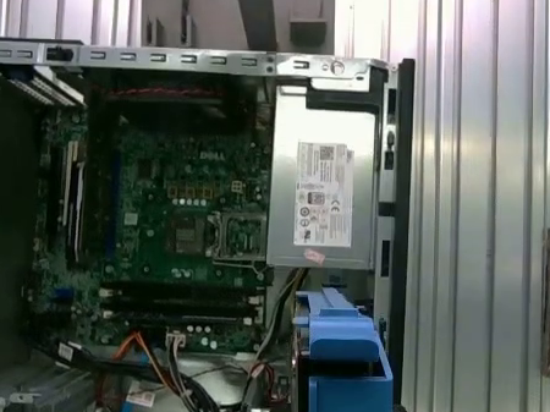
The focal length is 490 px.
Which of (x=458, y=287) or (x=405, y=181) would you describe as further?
(x=458, y=287)

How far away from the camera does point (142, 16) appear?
0.548 meters

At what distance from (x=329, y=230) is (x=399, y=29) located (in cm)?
29.6

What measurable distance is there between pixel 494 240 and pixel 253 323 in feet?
0.895

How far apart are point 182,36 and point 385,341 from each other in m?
0.375

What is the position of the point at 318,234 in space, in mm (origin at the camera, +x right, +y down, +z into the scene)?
(32, 21, 359)

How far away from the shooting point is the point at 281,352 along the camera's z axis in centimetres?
49.2

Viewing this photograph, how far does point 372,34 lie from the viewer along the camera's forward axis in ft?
1.777

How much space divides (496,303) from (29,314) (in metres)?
0.488

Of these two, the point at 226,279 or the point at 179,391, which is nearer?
the point at 179,391

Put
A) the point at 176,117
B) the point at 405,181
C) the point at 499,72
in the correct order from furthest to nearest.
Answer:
the point at 499,72
the point at 176,117
the point at 405,181

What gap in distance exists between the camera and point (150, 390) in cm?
45.1

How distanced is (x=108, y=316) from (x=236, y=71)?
0.274 metres

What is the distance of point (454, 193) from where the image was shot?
0.520 meters

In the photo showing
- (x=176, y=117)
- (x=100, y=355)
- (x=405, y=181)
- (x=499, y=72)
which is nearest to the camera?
(x=405, y=181)

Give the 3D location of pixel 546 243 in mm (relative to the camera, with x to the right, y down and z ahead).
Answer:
(294, 40, 504)

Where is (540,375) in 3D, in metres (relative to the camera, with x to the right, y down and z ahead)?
(0.285, 0.182, 0.491)

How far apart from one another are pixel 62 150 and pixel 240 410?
0.320m

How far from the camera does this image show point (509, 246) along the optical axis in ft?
1.668

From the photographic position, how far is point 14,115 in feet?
1.529

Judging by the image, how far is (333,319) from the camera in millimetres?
137

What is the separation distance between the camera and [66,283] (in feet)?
1.660
